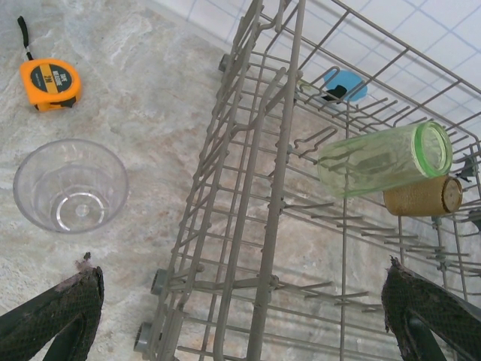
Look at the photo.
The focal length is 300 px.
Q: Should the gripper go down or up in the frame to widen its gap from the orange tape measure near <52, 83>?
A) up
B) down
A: B
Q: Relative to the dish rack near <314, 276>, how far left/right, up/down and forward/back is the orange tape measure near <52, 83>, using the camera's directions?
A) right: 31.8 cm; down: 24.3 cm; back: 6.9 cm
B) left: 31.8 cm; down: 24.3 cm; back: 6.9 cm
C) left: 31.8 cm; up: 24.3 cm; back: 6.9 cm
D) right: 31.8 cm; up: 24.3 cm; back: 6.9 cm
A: C
